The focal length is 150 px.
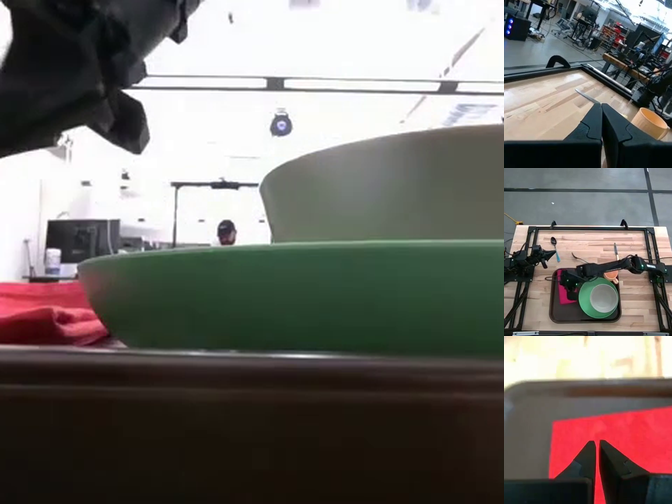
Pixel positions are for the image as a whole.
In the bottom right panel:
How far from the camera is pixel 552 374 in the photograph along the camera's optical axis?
0.260 m

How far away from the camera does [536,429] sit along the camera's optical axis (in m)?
0.233

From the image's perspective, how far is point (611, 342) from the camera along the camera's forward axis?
0.850ft

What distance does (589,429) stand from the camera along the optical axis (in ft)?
0.696

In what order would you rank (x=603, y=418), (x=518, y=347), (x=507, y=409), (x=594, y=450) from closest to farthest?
(x=594, y=450), (x=603, y=418), (x=507, y=409), (x=518, y=347)

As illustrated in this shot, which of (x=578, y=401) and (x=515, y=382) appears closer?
(x=578, y=401)

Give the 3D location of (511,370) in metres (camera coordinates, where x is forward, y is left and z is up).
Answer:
(0.277, 0.145, 0.093)

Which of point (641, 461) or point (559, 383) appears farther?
point (559, 383)

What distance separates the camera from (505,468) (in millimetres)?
220

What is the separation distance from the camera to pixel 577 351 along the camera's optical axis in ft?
0.871

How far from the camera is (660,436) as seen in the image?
0.638 ft

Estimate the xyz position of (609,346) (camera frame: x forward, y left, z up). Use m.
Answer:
(0.258, -0.036, 0.126)

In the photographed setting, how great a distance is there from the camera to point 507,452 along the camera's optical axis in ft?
0.746

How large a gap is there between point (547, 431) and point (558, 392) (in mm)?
63

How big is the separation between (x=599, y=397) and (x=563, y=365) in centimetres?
9.2

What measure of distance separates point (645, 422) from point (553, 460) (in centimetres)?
13.4

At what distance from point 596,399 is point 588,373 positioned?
0.172 feet

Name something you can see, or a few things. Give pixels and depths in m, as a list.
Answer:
- napkin [653,443]: 0.193 m
